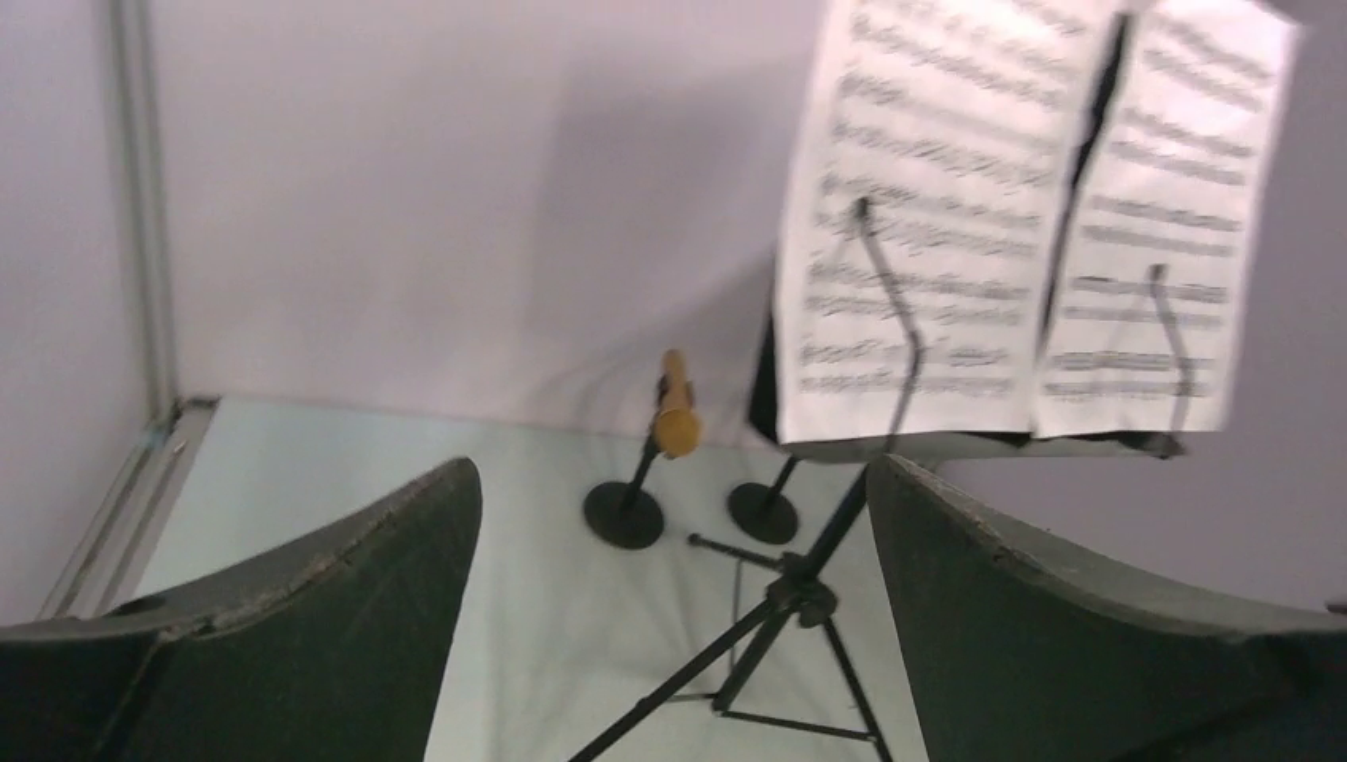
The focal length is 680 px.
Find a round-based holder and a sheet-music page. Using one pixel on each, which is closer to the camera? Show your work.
Round-based holder: at (625, 516), depth ≈ 90.9 cm
Sheet-music page: at (1171, 183), depth ≈ 45.7 cm
Depths: 45.7 < 90.9
Closer to the camera: sheet-music page
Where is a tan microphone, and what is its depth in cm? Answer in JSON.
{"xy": [675, 429], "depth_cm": 69.8}
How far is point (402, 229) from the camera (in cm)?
79.4
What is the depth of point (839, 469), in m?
1.185
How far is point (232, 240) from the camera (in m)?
0.755
